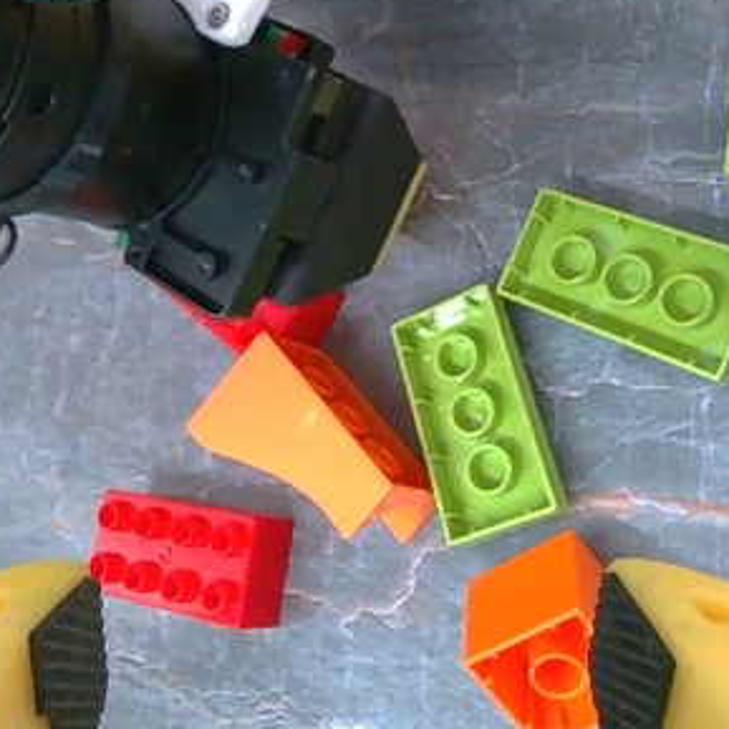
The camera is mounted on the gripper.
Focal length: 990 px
- Starting your eye at the orange wedge in the image and moving it to the small orange brick @ <548, 636>, does your gaze move right or left?
- Right
- Sweeping your eyes across the image from left to right, which do you reach first, the small orange brick @ <548, 636> or the orange wedge?
- The orange wedge
- After applying np.flipud to the image, which would appear lower, the orange wedge or the small orange brick @ <548, 636>?
- The orange wedge
- If pixels are streamed from the bottom row upward, does the orange wedge arrive after the small orange brick @ <548, 636>?
- Yes
